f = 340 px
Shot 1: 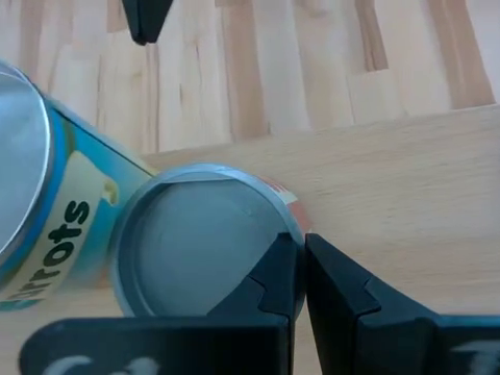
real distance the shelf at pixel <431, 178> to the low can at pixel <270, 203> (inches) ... 4
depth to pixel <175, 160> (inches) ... 7
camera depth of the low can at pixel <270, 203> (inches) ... 4
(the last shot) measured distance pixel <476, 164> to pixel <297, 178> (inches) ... 3
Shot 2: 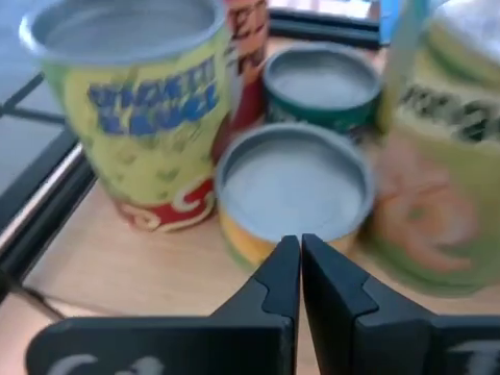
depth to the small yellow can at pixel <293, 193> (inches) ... 5
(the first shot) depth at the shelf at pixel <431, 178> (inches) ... 6
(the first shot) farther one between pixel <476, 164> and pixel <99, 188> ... pixel <476, 164>
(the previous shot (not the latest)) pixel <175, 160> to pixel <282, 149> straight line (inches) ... 2
